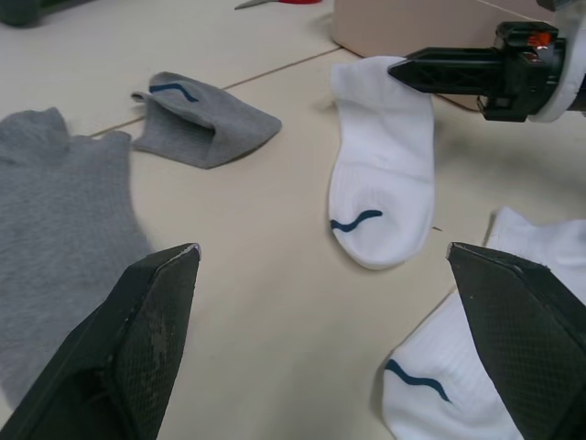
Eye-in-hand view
the white sock near (381, 190) measured width: 8.3 cm
